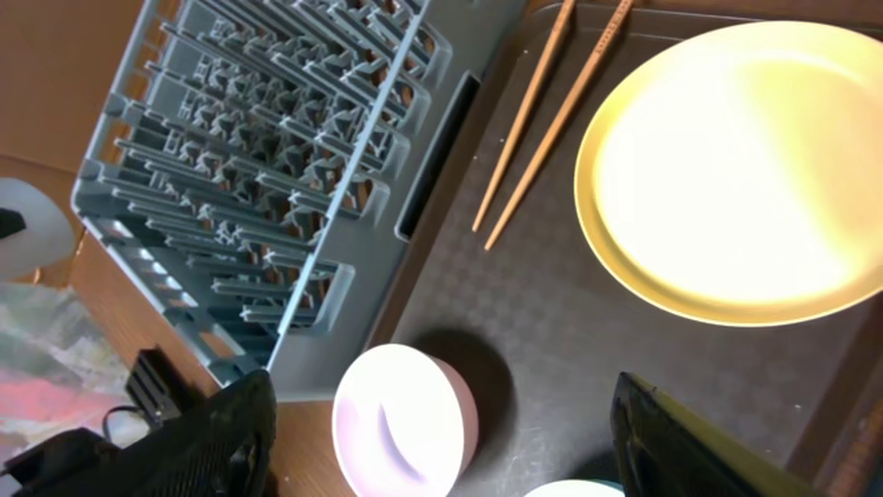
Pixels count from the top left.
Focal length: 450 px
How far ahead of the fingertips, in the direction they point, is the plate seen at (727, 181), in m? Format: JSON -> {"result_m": 0.200}
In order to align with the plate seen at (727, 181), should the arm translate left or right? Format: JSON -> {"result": "right"}
